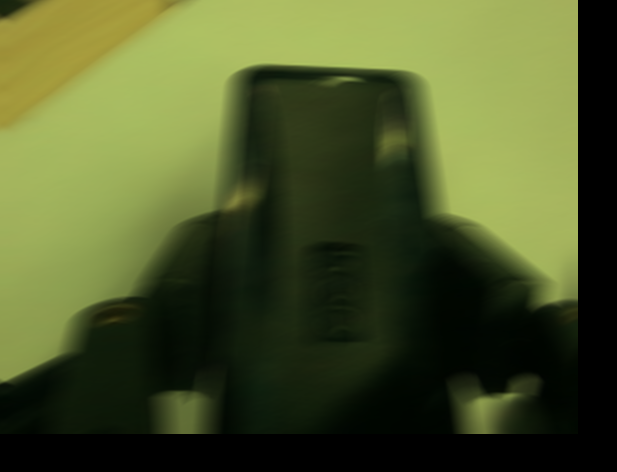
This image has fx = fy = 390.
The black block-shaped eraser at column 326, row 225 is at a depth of 0.08 m.
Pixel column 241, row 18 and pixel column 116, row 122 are 0.10 m apart.
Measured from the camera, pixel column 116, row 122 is 0.19 m away.
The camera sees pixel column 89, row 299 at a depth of 0.15 m.
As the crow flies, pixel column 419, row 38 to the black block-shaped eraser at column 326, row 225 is 0.20 m.
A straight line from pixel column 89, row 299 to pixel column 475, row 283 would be 0.14 m long.
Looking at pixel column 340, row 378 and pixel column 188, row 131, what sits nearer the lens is pixel column 340, row 378.
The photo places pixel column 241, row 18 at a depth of 0.23 m.
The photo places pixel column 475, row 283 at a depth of 0.07 m.
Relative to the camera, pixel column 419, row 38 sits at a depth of 0.23 m.
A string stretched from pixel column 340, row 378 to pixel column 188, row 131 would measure 0.15 m.
